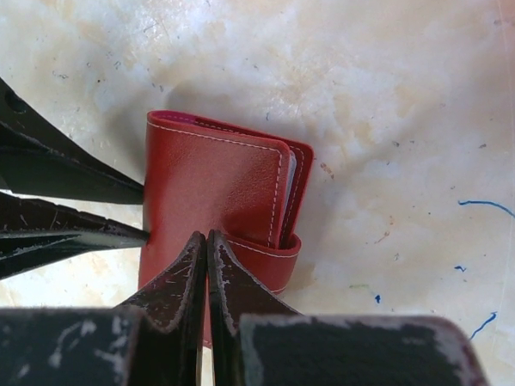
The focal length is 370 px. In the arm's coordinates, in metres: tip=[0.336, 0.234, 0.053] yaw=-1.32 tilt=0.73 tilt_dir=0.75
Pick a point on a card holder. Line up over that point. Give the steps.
Card holder: at (229, 172)
Spot straight below the gripper: (240, 211)
Offset right in the image: about 0.006 m (as if seen from straight overhead; perspective puts the point's pixel left of the landing spot)
Offset up in the image: about 0.026 m
Image right, in the arm's axes = (cos(yaw), sin(yaw)) = (cos(-1.32), sin(-1.32)) = (0.248, -0.969)
Image up, in the arm's axes = (-sin(yaw), cos(yaw)) = (0.969, 0.248)
Move = offset right * image right + offset up * image up = 0.006 * (0.248, -0.969) + 0.026 * (0.969, 0.248) = (0.027, 0.001) m
Target = tip + move = (0.336, 0.234) + (0.027, 0.001) = (0.363, 0.235) m
Length of the move = sqrt(0.027^2 + 0.001^2) = 0.027 m
Lined up to begin with (within 0.02 m)? 0.027 >= 0.02, so no
